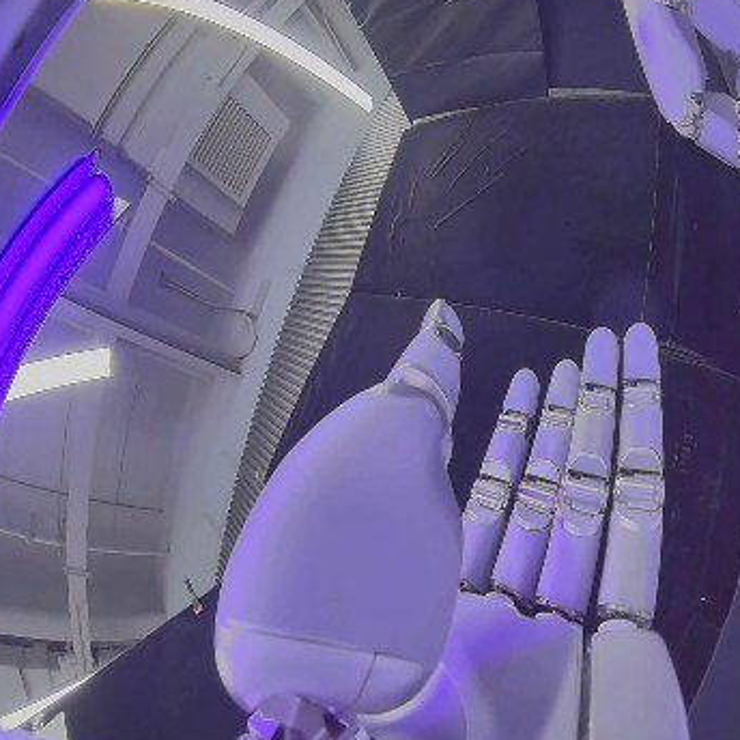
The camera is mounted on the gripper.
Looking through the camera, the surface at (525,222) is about 76.3 centimetres away.
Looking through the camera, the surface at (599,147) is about 66.5 centimetres away.
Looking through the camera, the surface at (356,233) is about 131.2 centimetres away.
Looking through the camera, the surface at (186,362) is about 165.3 centimetres away.
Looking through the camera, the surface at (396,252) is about 106.8 centimetres away.
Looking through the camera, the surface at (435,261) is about 93.6 centimetres away.
